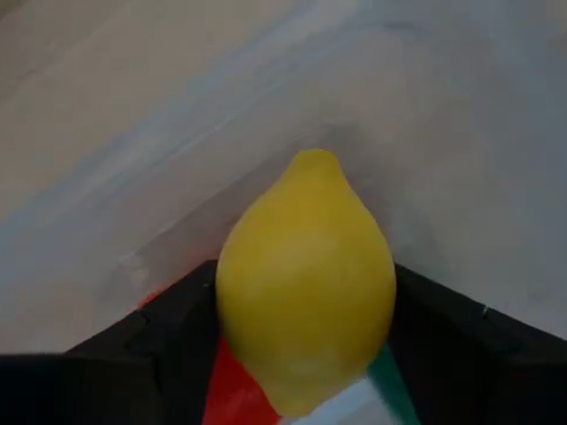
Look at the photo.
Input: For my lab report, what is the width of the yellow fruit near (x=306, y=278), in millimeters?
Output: 43 mm
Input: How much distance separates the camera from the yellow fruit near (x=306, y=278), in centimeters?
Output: 7.9 cm
